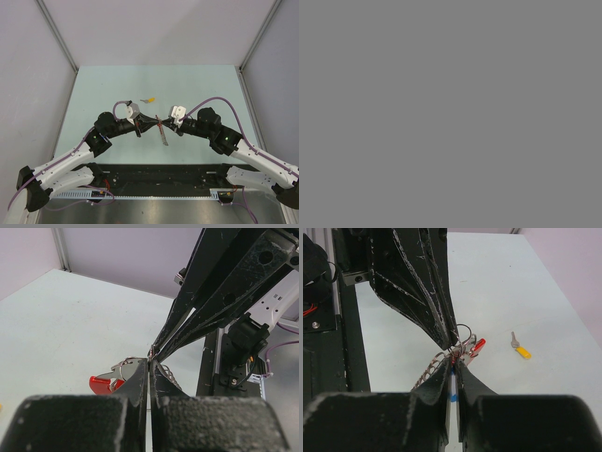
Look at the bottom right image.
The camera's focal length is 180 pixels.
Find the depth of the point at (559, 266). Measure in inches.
26.2 in
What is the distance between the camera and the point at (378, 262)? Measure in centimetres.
13.6 cm
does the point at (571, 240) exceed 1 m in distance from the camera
no
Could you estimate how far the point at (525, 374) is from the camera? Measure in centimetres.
48.2 cm
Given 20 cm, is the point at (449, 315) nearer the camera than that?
yes
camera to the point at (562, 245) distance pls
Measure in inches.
25.4 in
